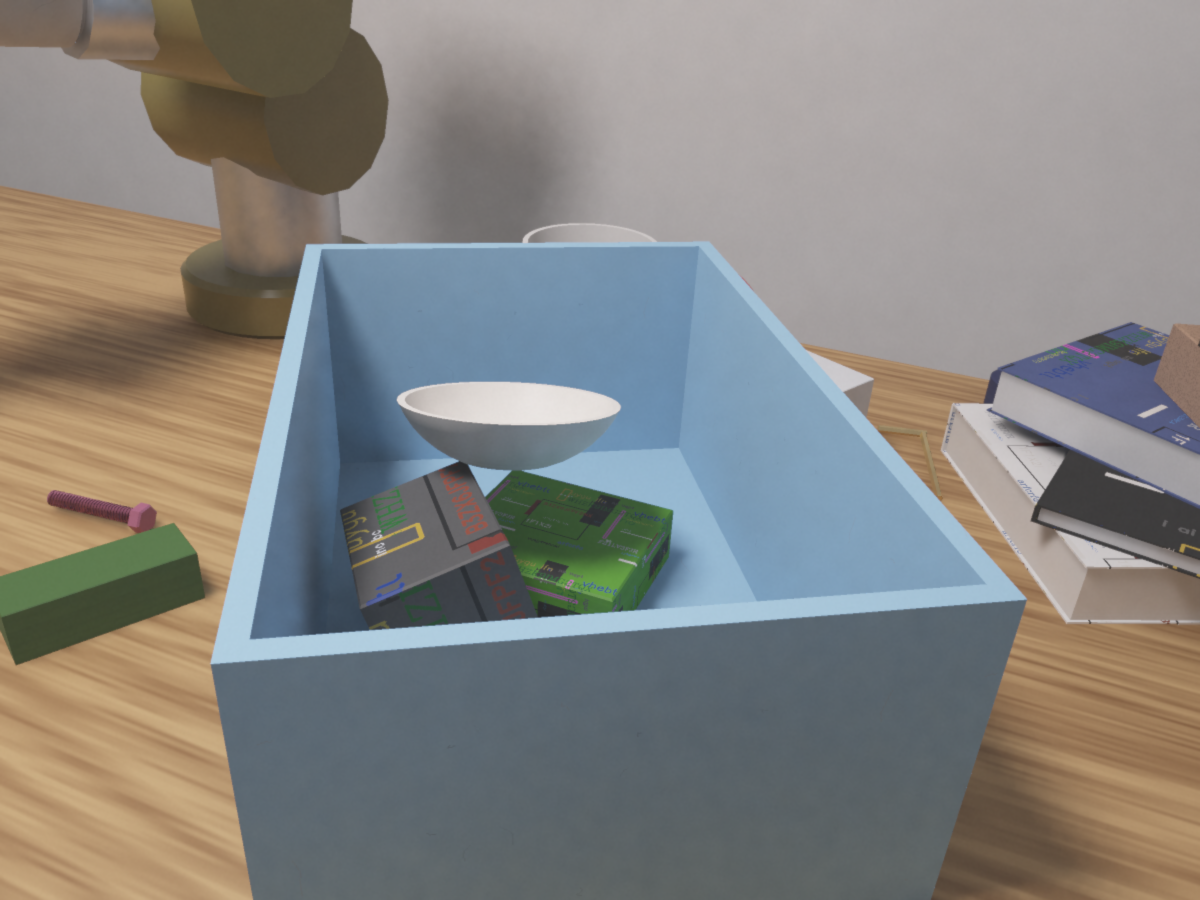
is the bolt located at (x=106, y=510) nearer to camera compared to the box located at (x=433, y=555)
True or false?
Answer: False.
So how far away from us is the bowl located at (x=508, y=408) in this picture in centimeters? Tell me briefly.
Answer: 44.5 cm.
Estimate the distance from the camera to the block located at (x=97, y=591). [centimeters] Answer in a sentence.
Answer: The camera is 39.7 cm from the block located at (x=97, y=591).
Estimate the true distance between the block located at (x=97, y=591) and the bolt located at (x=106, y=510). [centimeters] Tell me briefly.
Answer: Estimated: 8.5 cm.
